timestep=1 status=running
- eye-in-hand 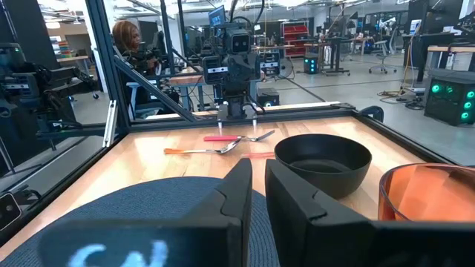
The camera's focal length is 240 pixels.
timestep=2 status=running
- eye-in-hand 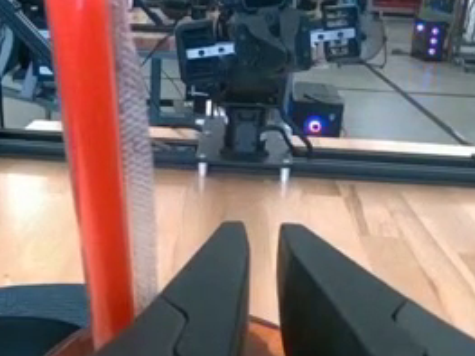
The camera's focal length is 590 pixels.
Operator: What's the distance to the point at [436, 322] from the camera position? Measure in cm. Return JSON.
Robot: {"estimate_cm": 7.0}
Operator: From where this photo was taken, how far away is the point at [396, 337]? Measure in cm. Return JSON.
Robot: {"estimate_cm": 6.5}
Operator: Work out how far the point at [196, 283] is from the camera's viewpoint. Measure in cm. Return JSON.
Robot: {"estimate_cm": 7.8}
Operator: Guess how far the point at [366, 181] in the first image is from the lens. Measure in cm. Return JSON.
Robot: {"estimate_cm": 41.9}
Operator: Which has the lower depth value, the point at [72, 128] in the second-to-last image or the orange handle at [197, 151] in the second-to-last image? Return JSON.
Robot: {"estimate": "orange handle at [197, 151] in the second-to-last image"}
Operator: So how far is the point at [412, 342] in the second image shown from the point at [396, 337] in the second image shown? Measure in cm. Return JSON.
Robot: {"estimate_cm": 0.2}
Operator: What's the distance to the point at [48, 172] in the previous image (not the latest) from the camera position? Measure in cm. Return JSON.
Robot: {"estimate_cm": 207.9}
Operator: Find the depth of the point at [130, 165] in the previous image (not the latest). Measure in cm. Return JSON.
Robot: {"estimate_cm": 54.6}
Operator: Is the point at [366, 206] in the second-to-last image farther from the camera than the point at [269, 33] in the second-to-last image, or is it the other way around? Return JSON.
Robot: {"estimate": "point at [269, 33] in the second-to-last image"}
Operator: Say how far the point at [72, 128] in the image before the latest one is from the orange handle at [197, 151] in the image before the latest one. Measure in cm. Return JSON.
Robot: {"estimate_cm": 48.1}
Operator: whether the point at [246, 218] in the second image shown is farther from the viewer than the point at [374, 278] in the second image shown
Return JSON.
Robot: {"estimate": true}
